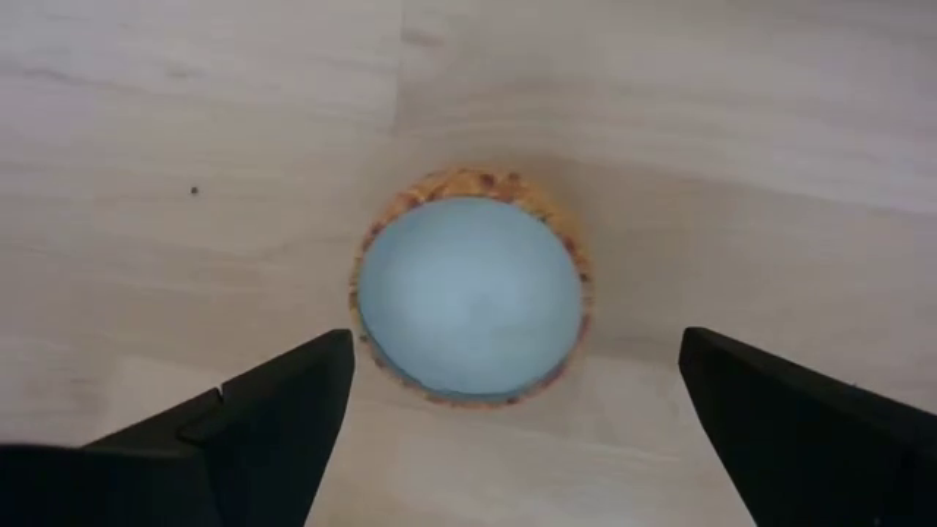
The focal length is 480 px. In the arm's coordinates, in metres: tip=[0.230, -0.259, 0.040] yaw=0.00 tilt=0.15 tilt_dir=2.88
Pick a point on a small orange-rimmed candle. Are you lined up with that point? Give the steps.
Small orange-rimmed candle: pixel (472, 293)
Spot straight below the gripper: (519, 329)
Offset right in the picture ≈ -0.011 m
Offset up in the picture ≈ 0.010 m
Picture right, in the arm's axes = (cos(yaw), sin(yaw)) = (cos(0.00), sin(0.00)) = (1.000, 0.000)
Picture up, in the arm's axes = (-sin(yaw), cos(yaw)) = (0.000, 1.000)
Move = offset right × picture right + offset up × picture up = -0.011 × (1.000, 0.000) + 0.010 × (0.000, 1.000) = (-0.011, 0.010) m
Goal = tip + move = (0.230, -0.259) + (-0.011, 0.010) = (0.219, -0.249) m
Length of the move = √((-0.011)² + 0.010²) = 0.015 m
Lined up (within 0.02 m)? 0.015 < 0.02, so yes
